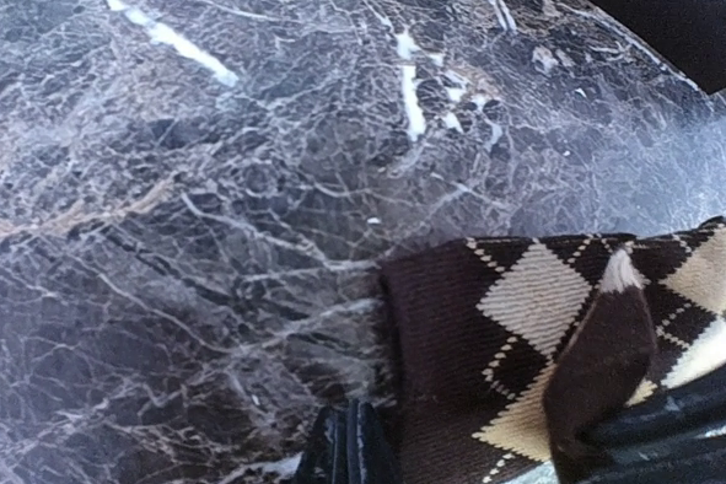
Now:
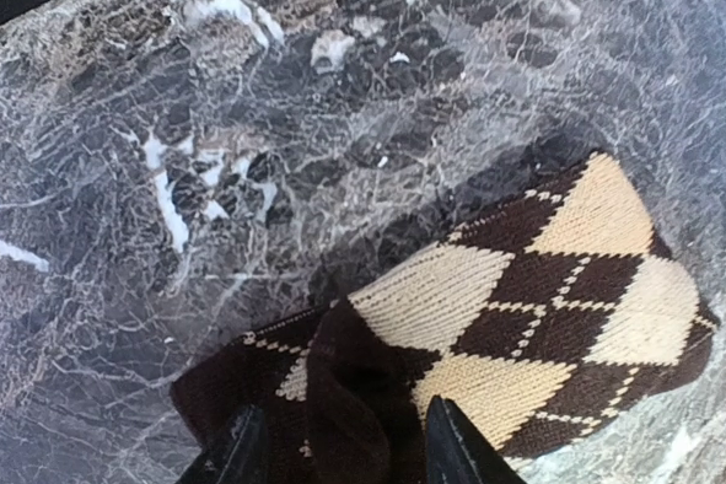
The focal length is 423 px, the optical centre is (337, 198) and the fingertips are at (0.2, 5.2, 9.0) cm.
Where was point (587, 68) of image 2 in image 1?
[665, 161]
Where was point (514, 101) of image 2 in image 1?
[632, 158]
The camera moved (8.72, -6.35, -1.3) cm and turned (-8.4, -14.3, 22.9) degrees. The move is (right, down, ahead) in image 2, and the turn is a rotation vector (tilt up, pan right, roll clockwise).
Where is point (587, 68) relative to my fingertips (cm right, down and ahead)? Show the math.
Match in image 1: (665, 161)
Lens distortion: too large to triangulate
Depth ≈ 13.0 cm
Right of the camera ≈ 9.1 cm
Down from the camera ≈ -4.7 cm
From the fingertips = (right, down, depth) − fingertips = (9.1, -4.7, 13.0) − (0.2, 5.2, 9.0) = (8.9, -9.9, 4.0) cm
Between the fingers? no
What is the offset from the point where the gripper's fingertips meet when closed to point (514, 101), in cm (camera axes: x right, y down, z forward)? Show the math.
Match in image 1: (632, 158)
Lens distortion: too large to triangulate
Depth ≈ 12.8 cm
Right of the camera ≈ 5.8 cm
Down from the camera ≈ -3.2 cm
From the fingertips = (right, down, depth) − fingertips = (5.8, -3.2, 12.8) − (0.2, 5.2, 9.0) = (5.6, -8.4, 3.8) cm
Between the fingers? no
